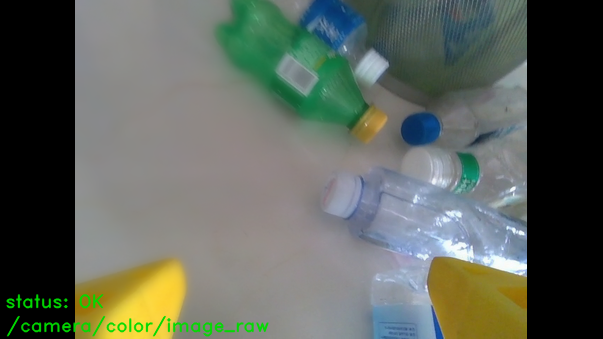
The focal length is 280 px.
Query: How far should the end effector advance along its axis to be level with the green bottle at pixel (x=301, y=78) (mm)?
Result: 152
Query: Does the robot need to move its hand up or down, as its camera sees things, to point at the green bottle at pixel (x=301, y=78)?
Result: up
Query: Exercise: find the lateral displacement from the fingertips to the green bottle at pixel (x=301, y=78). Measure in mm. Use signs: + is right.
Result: -3
